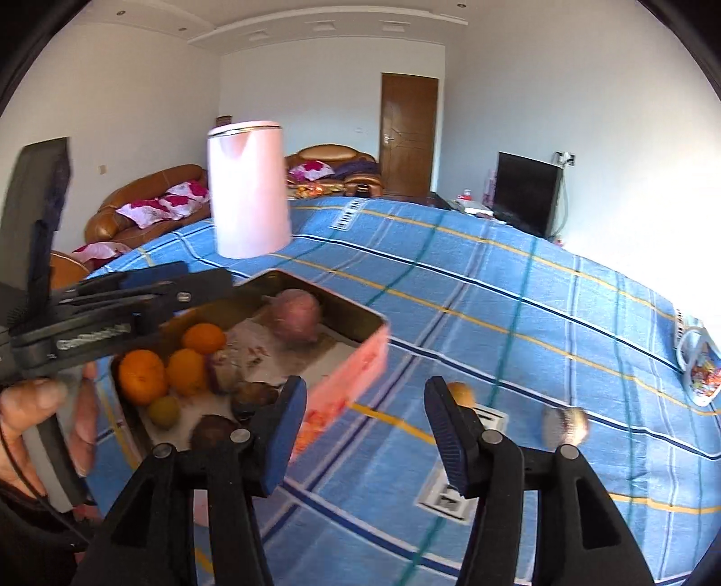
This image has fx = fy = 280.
Which is closer: point (367, 507), the tin at (356, 374)?
point (367, 507)
I need to know: is point (564, 238) nearer the camera than point (572, 332) is? Reply YES or NO.
NO.
What is the true 3D distance from point (564, 238) to the tin at (356, 374) (cm)? Just the number.
169.2
Estimate, in the real 3D scene, the distance from point (444, 153) to point (343, 133). I need it in cm. Just the number.
151.7
How long would a straight line from point (572, 332) to point (367, 507) be (cm)? Just the number.
30.0
Which lies at a shorter distance from the camera: point (335, 448) or point (444, 153)?
point (335, 448)
What distance is point (356, 80) from the camera at (cm)? Just the number.
302.9
